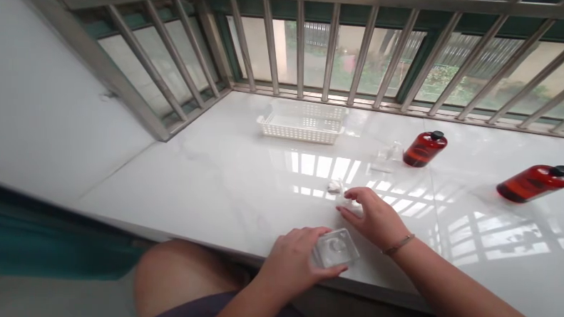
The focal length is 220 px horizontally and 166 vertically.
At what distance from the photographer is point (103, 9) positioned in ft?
1.44

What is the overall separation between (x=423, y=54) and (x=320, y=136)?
18.53 inches

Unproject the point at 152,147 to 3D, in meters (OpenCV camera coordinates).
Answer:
(-0.376, -0.048, 0.709)

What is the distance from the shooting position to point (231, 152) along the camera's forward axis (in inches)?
44.05

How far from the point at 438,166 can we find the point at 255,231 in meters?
0.80

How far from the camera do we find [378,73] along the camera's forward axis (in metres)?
4.28

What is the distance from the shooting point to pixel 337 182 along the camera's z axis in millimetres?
532

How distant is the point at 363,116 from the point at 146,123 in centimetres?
72.5

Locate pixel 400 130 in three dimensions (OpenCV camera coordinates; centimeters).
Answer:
(50.2, -15.4, 86.3)

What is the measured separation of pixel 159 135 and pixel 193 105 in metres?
0.21

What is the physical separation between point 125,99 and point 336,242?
25.31 inches

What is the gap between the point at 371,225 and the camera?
1.285ft

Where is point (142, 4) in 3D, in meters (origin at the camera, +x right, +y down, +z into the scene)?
(-0.318, -0.468, 0.506)

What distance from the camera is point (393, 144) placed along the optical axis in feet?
1.68

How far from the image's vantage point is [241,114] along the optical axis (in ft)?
3.38

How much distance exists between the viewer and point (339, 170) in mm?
1264

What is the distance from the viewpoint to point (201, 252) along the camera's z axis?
59.0cm

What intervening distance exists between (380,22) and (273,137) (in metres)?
0.54
